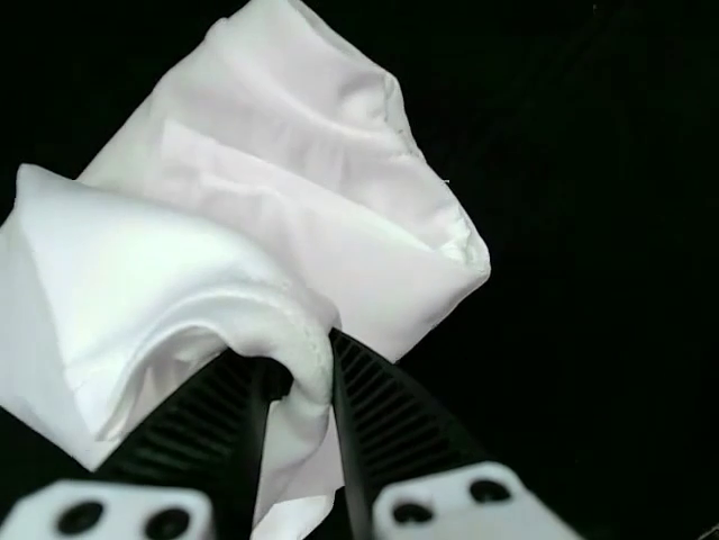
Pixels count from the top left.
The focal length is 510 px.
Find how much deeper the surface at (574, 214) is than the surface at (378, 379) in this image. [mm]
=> 60 mm.
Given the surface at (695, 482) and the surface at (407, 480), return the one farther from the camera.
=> The surface at (695, 482).
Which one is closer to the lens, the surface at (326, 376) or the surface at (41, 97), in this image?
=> The surface at (326, 376).
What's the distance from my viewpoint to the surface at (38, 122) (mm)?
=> 180 mm.
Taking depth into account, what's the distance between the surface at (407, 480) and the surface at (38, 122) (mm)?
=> 174 mm.
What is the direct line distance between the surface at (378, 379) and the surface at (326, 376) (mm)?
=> 19 mm.
